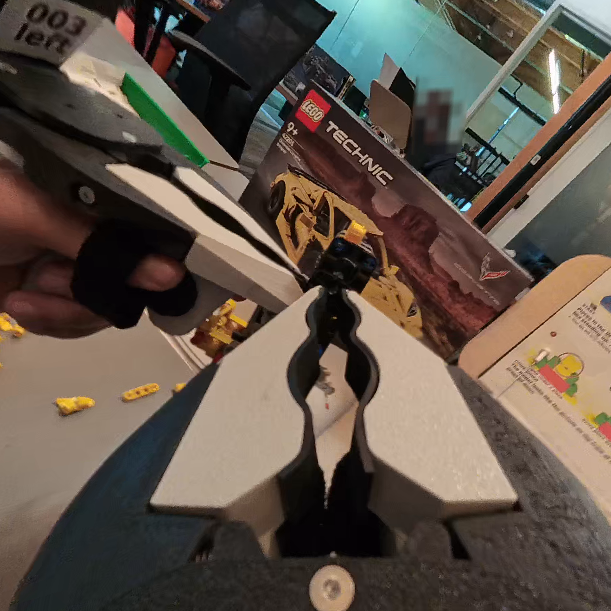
What depth would a depth sensor at the camera report for the desk at pixel (14, 442)?
=> 0.3 m
How far from the camera would you say the spot at (61, 347) is?
=> 0.3 m
The spot at (388, 322) is it farther from camera than the spot at (551, 28)?
=> no
Kindly provide the distance between the spot at (551, 28) and the desk at pixel (14, 442).
=> 4.6 m
